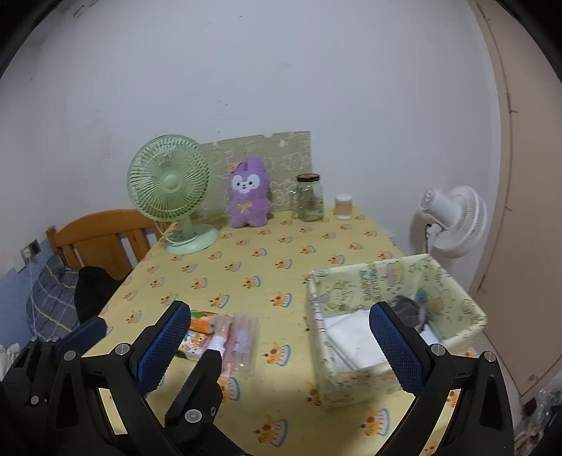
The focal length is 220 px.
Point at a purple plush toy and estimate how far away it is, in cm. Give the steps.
Position in the image: (248, 182)
Endpoints: (229, 192), (267, 192)
Size in the image = 267 - 229 = 38 px
True size ≈ 12.2 cm
Depth = focal length · true size / size in the image = 220 · 12.2 / 38 = 70.6 cm
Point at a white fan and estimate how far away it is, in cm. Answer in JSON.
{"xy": [459, 211], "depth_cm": 57.7}
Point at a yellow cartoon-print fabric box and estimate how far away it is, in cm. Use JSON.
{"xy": [338, 290], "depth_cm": 28.8}
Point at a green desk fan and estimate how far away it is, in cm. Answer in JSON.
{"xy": [168, 171], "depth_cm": 43.3}
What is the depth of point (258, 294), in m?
0.400
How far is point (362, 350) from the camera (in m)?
0.231
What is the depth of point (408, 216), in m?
0.799
